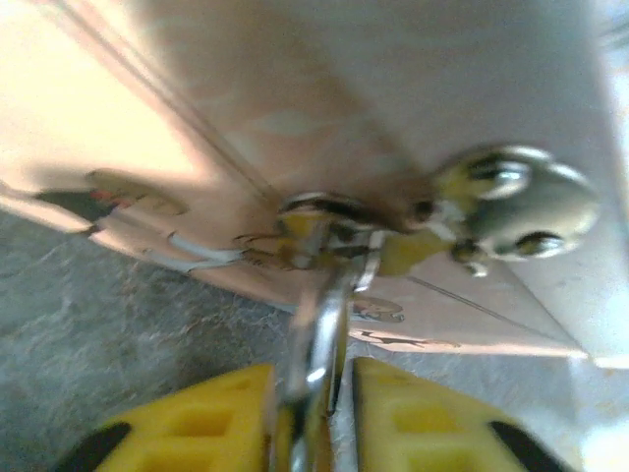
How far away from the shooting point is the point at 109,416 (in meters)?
0.077

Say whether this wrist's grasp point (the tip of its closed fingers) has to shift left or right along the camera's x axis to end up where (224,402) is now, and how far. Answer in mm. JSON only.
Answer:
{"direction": "left", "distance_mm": 17}

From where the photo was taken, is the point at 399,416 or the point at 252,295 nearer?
the point at 399,416

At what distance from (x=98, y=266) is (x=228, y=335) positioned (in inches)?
1.46

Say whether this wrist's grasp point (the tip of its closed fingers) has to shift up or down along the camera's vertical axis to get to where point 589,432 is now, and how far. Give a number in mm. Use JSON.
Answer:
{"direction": "down", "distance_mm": 223}

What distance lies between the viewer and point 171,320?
9.0 cm

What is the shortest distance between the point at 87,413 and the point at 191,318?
0.028m

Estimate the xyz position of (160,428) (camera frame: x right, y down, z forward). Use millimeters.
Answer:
(-26, 33, 66)

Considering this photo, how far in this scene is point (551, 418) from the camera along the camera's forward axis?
14.72 inches

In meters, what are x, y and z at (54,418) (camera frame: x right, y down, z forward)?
(-0.046, 0.033, 0.070)

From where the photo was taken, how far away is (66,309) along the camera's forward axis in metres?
0.074

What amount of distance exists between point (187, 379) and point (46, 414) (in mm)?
29

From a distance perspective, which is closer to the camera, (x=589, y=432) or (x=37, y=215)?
(x=37, y=215)

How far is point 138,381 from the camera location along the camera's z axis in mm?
82

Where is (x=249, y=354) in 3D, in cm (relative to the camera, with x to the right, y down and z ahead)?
(-1.7, 3.2, 10.6)

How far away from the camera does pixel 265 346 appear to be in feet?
0.363

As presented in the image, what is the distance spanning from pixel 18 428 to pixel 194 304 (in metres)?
0.040

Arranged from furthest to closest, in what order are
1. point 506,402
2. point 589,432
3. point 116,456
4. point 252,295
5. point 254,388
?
point 589,432
point 506,402
point 252,295
point 254,388
point 116,456

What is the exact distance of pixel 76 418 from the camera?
0.072 meters

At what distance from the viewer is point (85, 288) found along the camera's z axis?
0.254 feet

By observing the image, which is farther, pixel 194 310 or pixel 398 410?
pixel 194 310

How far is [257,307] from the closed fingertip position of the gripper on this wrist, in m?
0.028

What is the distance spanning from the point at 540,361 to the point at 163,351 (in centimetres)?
39.8

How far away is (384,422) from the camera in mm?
64

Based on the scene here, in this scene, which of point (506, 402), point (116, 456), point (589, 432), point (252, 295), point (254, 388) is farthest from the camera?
point (589, 432)

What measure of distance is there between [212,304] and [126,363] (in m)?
0.025

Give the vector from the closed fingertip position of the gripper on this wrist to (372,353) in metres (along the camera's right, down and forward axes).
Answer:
(0.024, 0.011, 0.058)
